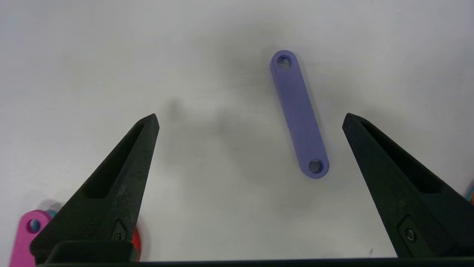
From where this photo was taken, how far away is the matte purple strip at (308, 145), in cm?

15.6 centimetres

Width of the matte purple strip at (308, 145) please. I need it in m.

0.019 metres

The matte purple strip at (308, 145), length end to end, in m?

0.087 metres

